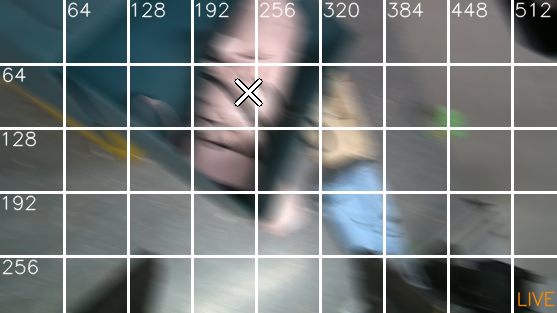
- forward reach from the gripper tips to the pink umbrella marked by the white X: 9.8 centimeters
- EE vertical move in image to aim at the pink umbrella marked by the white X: Up
